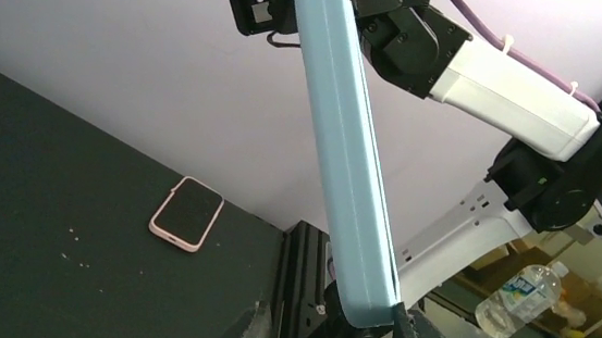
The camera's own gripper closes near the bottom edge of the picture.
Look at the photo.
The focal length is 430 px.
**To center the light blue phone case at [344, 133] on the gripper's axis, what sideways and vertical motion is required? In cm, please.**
Right: 0.2 centimetres and up: 4.2 centimetres.

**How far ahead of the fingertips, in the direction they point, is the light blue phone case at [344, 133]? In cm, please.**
1.3 centimetres.

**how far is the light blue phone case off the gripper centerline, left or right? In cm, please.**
Right: 0.2 centimetres.

